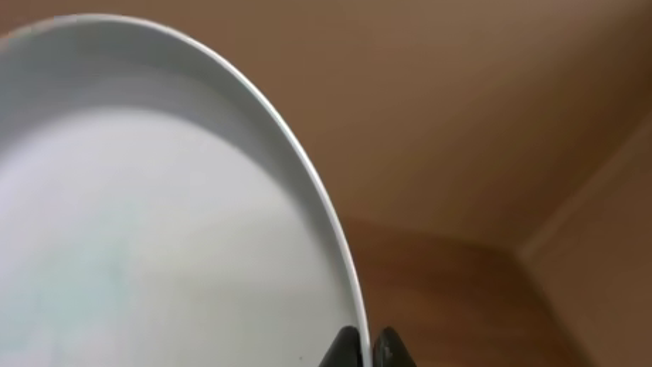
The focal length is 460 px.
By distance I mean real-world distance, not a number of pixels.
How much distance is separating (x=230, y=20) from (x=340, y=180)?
0.843 feet

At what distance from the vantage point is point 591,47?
58.2 centimetres

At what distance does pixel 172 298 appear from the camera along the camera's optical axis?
0.436 feet

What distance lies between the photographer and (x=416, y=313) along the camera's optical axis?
61.9 cm

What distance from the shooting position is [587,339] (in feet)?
2.421

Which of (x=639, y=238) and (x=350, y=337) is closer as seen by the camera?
(x=350, y=337)

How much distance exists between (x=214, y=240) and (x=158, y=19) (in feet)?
1.200

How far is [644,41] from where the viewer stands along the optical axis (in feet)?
1.963

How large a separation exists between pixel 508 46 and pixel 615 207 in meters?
0.395

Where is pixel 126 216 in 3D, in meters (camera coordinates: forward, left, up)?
(0.138, 0.057, -0.009)

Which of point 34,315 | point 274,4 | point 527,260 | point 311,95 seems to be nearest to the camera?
point 34,315

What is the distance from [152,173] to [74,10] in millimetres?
353

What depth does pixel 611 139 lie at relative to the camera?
72.0 centimetres

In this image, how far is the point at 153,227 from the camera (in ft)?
0.442

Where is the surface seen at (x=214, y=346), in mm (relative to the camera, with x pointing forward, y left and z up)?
(126, 29, -43)

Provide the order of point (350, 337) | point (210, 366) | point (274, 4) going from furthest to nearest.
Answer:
point (274, 4)
point (210, 366)
point (350, 337)

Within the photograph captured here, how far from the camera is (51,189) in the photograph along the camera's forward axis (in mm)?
147

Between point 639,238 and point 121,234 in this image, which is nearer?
point 121,234

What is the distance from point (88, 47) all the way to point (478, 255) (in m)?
0.796

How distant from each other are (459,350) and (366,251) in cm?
18.6

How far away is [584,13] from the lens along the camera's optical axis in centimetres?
54.3

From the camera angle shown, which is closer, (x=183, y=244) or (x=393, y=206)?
(x=183, y=244)

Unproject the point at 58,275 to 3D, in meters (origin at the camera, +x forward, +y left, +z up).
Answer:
(0.146, 0.080, -0.028)
